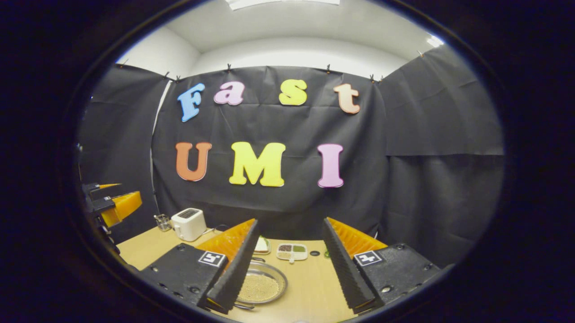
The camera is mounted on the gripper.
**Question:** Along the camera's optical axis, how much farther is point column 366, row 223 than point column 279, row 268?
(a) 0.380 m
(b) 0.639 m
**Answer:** (a)

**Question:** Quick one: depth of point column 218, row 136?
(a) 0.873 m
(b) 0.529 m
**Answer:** (a)

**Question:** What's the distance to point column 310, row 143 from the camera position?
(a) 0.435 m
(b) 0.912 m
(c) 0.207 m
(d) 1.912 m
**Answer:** (b)

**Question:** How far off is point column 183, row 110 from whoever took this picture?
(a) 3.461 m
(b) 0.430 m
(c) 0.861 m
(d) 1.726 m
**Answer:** (c)

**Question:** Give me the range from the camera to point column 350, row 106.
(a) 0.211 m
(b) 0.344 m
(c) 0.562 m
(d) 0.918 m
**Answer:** (d)

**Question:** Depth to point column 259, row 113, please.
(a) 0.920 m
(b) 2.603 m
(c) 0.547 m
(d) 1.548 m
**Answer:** (a)

